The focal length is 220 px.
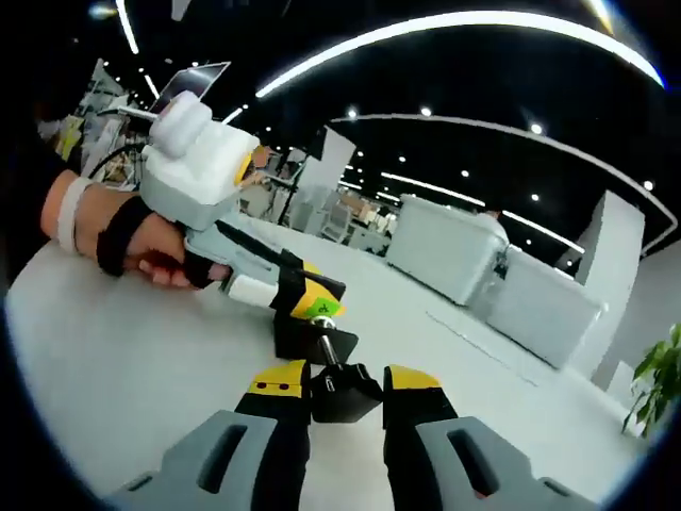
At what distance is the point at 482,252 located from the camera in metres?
0.62

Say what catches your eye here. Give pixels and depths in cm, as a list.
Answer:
- black knob [345, 393]: 8.9 cm

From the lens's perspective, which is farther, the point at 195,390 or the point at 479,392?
the point at 479,392

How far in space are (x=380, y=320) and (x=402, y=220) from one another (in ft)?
2.02

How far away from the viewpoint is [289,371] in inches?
3.54

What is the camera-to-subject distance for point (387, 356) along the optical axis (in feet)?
0.69

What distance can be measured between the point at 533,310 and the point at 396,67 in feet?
10.30

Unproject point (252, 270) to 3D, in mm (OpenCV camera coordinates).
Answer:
(-61, 9, 133)

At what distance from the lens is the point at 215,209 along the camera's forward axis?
117mm

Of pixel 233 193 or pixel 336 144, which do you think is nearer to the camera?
pixel 233 193

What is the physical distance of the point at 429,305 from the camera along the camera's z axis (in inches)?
19.99

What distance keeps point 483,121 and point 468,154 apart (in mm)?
1280

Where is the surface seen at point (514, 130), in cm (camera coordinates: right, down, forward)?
(204.5, -157.1, 189.9)

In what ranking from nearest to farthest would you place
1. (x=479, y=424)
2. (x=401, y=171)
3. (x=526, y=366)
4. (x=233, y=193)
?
(x=479, y=424), (x=233, y=193), (x=526, y=366), (x=401, y=171)

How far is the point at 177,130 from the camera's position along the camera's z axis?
0.254 feet

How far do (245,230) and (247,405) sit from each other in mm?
136

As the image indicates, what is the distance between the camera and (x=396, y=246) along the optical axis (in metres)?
0.86

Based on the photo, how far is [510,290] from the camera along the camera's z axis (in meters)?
0.55
